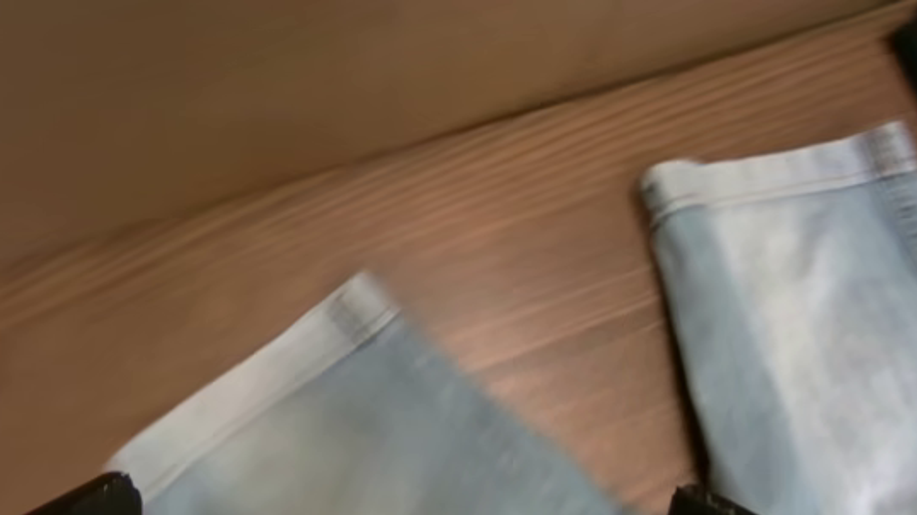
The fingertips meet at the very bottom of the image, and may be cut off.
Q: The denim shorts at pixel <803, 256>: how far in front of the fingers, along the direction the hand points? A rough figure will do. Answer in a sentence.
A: The fingertips would come level with the denim shorts at pixel <803, 256> after a forward move of 28 cm.
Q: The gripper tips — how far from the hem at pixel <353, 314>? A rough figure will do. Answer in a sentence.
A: The hem at pixel <353, 314> lies roughly 27 cm from the fingertips.
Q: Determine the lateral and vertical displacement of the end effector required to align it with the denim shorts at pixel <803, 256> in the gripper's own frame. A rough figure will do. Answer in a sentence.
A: The sideways and vertical offset from the gripper's axis to the denim shorts at pixel <803, 256> is 27 cm to the right and 6 cm down.
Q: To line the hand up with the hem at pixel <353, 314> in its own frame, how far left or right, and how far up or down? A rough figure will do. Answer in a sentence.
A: To line the gripper up with the hem at pixel <353, 314> in its own frame, it should move 3 cm to the left and 9 cm down.
